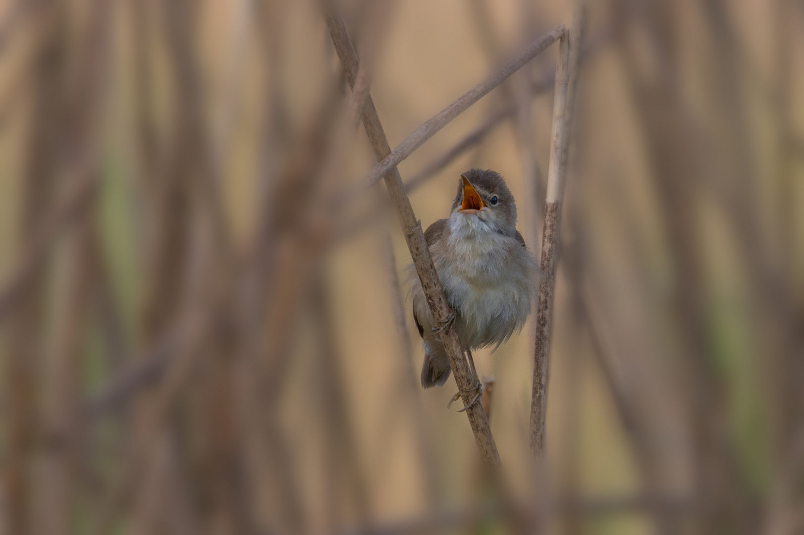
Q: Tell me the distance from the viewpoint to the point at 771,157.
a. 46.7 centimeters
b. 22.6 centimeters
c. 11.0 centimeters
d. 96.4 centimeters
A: a. 46.7 centimeters
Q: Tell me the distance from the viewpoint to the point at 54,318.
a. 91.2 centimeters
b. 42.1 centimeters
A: b. 42.1 centimeters
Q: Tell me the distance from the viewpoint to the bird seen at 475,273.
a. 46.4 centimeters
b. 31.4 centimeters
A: a. 46.4 centimeters
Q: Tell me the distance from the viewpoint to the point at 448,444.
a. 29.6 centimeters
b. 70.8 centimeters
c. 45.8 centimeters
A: c. 45.8 centimeters
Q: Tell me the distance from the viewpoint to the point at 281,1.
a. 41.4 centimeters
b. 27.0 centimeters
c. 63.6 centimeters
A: a. 41.4 centimeters
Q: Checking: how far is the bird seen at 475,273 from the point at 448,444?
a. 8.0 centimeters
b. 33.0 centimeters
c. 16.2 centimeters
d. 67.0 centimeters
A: a. 8.0 centimeters
